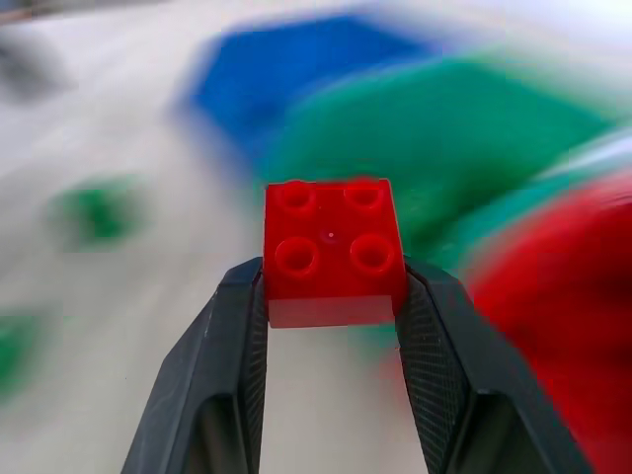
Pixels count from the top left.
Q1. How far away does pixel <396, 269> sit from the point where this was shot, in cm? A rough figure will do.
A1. 8 cm.

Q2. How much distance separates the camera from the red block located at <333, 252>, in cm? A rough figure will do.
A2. 9 cm.

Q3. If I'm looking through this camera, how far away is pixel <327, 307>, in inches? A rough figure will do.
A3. 3 in.

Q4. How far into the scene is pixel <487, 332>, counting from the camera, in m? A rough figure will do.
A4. 0.06 m.

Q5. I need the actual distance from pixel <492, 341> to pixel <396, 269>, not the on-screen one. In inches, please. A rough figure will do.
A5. 1 in.

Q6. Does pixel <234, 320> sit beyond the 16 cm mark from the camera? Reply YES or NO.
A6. NO.

